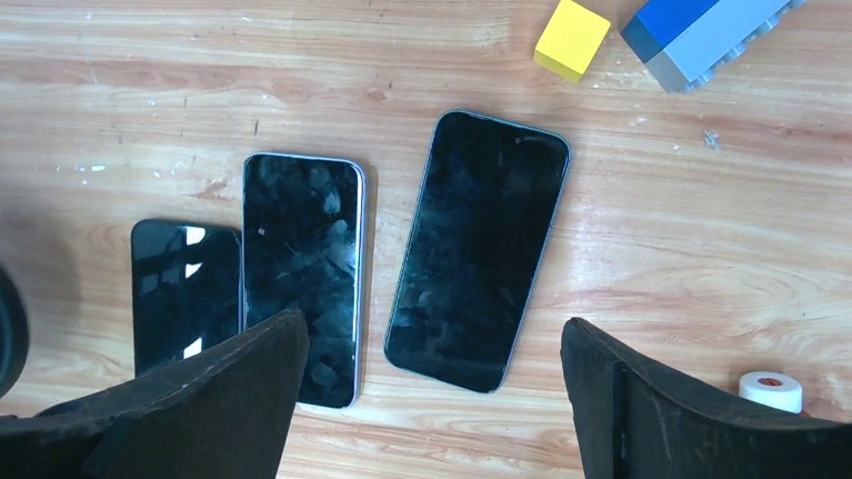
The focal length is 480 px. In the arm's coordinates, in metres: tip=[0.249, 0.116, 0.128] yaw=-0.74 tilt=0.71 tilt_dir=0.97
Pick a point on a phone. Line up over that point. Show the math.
Phone: pixel (303, 191)
Where the gripper would land: (465, 261)
Error right in the picture: about -0.088 m
Error up in the picture: about 0.037 m
Picture right, in the arm's axes = (cos(yaw), sin(yaw)) = (cos(-0.74), sin(-0.74)) = (0.738, -0.674)
Picture up, in the arm's axes = (-sin(yaw), cos(yaw)) = (0.674, 0.738)
Move = error right * picture right + error up * picture up = -0.088 * (0.738, -0.674) + 0.037 * (0.674, 0.738) = (-0.040, 0.087) m
Goal = tip + move = (0.249, 0.116) + (-0.040, 0.087) = (0.209, 0.203) m
Distance to move = sqrt((-0.040)^2 + 0.087^2) = 0.096 m
Lined up already (within 0.02 m)? 0.096 >= 0.02, so no
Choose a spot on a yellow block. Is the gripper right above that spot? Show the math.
Yellow block: pixel (574, 33)
Where the gripper would land: (465, 261)
Error right in the picture: about 0.051 m
Error up in the picture: about 0.107 m
Picture right, in the arm's axes = (cos(yaw), sin(yaw)) = (cos(-0.74), sin(-0.74)) = (0.738, -0.674)
Picture up, in the arm's axes = (-sin(yaw), cos(yaw)) = (0.674, 0.738)
Move = error right * picture right + error up * picture up = 0.051 * (0.738, -0.674) + 0.107 * (0.674, 0.738) = (0.110, 0.045) m
Goal = tip + move = (0.249, 0.116) + (0.110, 0.045) = (0.359, 0.161) m
Distance to move = sqrt(0.110^2 + 0.045^2) = 0.119 m
Lined up (within 0.02 m)? 0.119 >= 0.02, so no
